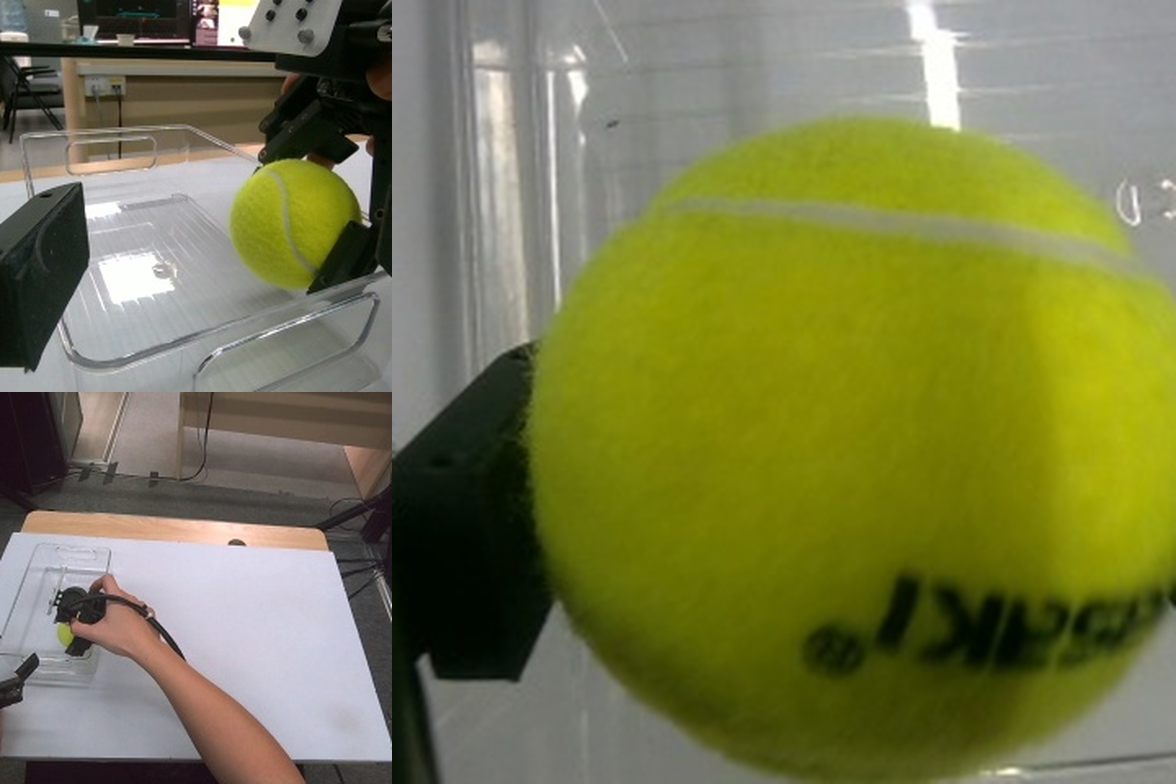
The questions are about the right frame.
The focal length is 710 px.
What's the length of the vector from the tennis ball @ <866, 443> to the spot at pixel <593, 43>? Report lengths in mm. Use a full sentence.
The actual distance between the tennis ball @ <866, 443> and the spot at pixel <593, 43> is close to 136 mm.
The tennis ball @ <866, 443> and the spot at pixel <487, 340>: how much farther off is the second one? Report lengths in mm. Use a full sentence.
The additional distance from the camera to the spot at pixel <487, 340>, beyond the tennis ball @ <866, 443>, is 96 mm.
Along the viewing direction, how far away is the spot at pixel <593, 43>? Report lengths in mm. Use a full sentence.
In this image, the depth of the spot at pixel <593, 43> is roughly 154 mm.
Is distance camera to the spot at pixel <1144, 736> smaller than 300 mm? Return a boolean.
True
